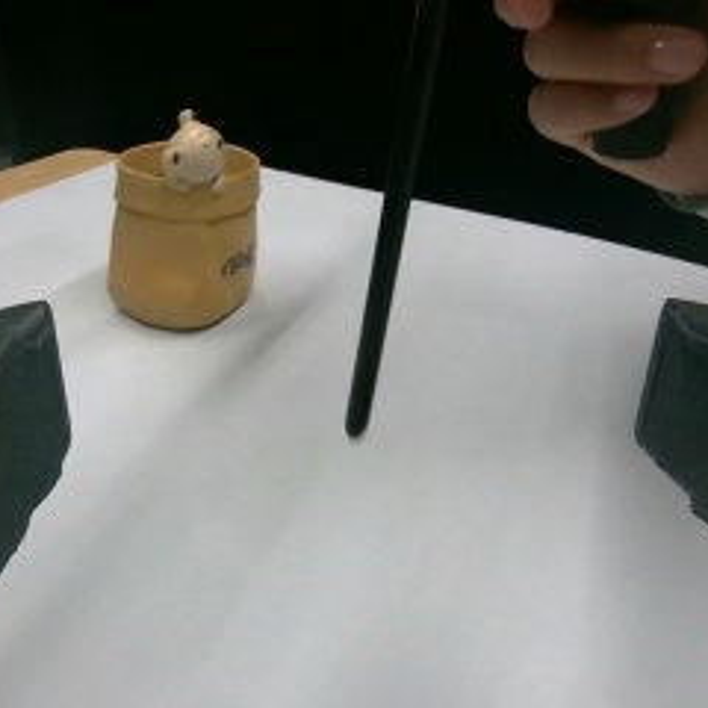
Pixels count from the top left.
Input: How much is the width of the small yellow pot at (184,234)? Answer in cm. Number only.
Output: 7.0
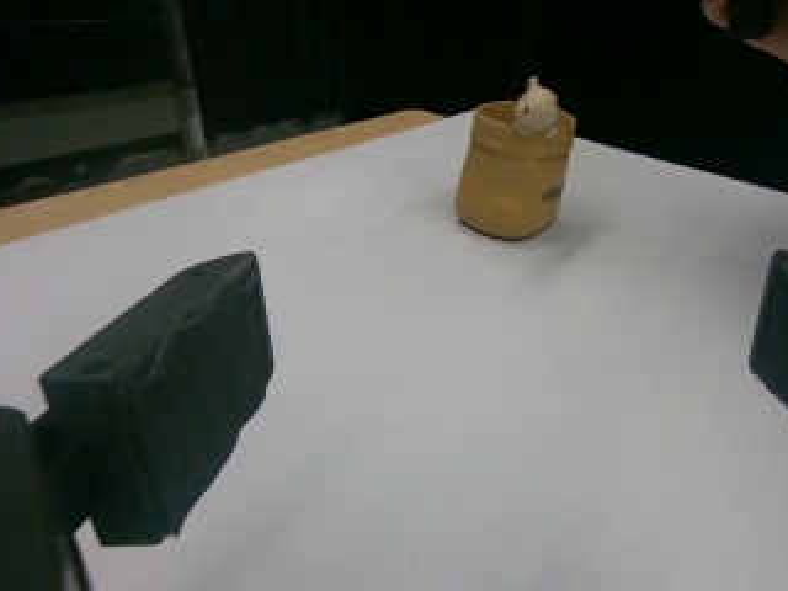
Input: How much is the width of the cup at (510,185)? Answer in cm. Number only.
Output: 7.0
